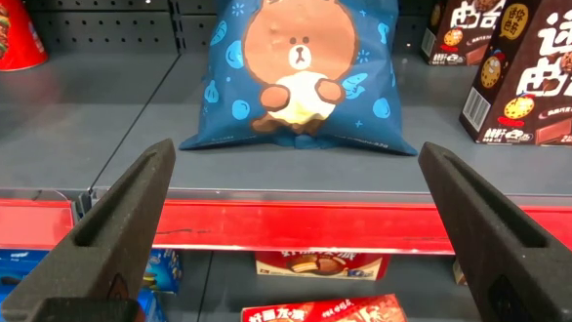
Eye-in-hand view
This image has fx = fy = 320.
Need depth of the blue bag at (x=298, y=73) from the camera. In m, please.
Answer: 0.238 m
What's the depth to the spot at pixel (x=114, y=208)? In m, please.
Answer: 0.086 m
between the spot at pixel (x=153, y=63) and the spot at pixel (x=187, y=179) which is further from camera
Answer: the spot at pixel (x=153, y=63)
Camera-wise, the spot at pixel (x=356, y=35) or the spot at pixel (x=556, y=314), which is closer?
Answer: the spot at pixel (x=556, y=314)
